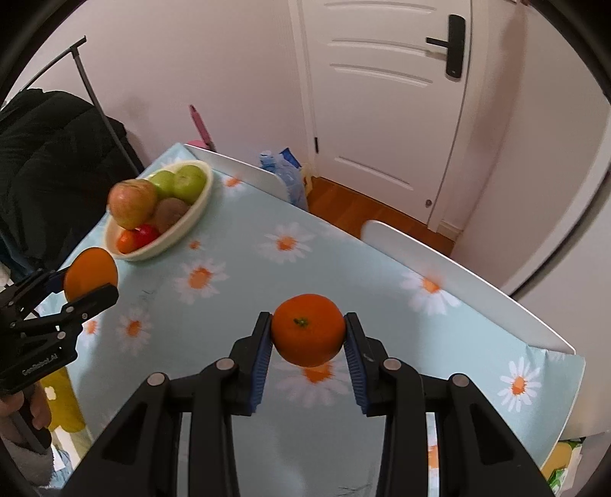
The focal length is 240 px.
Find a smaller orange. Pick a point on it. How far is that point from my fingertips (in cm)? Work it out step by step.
Where the fingertips would meet: pixel (307, 325), depth: about 12.9 cm
Smaller orange: pixel (307, 329), depth: about 9.7 cm
Forward = object depth - fingertip depth = 9.7 - 12.9 = -3.2 cm
Right of the fingertips: about 0.0 cm
Down from the fingertips: about -0.7 cm
Total distance = sqrt(forward^2 + right^2 + down^2) = sqrt((-3.2)^2 + 0.0^2 + (-0.7)^2) = 3.3 cm
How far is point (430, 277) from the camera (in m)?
0.20
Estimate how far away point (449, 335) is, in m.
0.17
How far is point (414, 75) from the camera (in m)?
0.63
